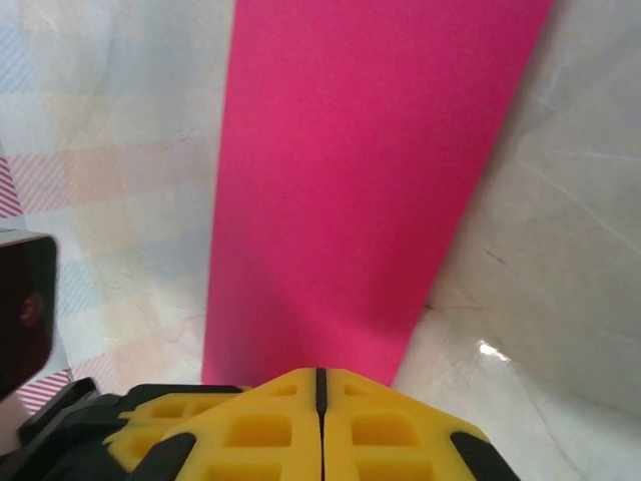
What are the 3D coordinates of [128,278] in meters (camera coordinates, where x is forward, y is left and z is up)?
(0.280, 0.134, -0.026)

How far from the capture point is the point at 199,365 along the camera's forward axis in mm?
227

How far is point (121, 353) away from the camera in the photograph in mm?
351

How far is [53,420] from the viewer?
13.2 cm

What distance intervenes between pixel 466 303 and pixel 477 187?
1.12 inches

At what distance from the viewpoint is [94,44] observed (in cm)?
21.5

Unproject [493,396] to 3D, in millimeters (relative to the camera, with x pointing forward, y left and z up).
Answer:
(97, -44, -38)

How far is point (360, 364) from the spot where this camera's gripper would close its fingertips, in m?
0.035

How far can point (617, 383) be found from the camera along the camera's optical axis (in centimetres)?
7.6

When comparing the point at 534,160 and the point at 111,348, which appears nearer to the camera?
the point at 534,160

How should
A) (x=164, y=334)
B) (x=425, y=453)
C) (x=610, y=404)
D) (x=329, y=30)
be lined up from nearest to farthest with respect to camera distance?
(x=425, y=453) < (x=610, y=404) < (x=329, y=30) < (x=164, y=334)

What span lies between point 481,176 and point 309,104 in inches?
2.05

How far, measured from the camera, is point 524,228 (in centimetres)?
8.1

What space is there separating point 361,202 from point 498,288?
0.040m

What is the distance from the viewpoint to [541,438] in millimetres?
91

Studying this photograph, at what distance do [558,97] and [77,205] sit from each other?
354 millimetres

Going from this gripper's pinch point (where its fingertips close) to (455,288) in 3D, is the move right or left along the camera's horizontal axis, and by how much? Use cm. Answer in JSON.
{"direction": "right", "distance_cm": 3.3}

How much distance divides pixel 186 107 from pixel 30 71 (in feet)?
0.853

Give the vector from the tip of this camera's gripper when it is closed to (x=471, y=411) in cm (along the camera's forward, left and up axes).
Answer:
(1.0, -3.9, -0.9)

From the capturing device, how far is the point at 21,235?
0.111m

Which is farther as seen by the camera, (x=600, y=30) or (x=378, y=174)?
(x=378, y=174)

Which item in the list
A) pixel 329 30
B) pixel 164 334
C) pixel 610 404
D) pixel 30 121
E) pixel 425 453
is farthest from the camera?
pixel 30 121

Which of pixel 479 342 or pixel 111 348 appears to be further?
pixel 111 348

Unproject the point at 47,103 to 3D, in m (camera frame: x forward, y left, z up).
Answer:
(0.315, 0.217, 0.112)

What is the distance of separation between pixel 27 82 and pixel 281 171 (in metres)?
0.345

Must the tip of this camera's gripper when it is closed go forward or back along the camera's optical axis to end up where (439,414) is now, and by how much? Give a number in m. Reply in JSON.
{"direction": "back", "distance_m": 0.025}

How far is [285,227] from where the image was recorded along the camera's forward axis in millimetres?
133
